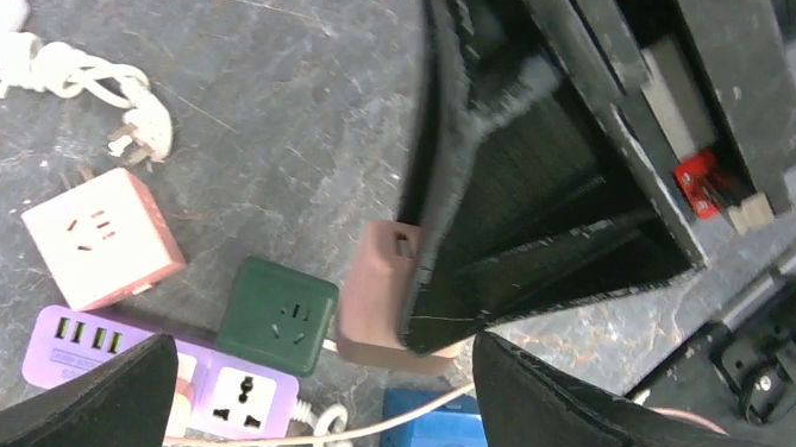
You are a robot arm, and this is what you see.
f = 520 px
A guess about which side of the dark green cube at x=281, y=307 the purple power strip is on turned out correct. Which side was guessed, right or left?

Left.

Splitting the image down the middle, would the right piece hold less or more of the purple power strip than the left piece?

Less.

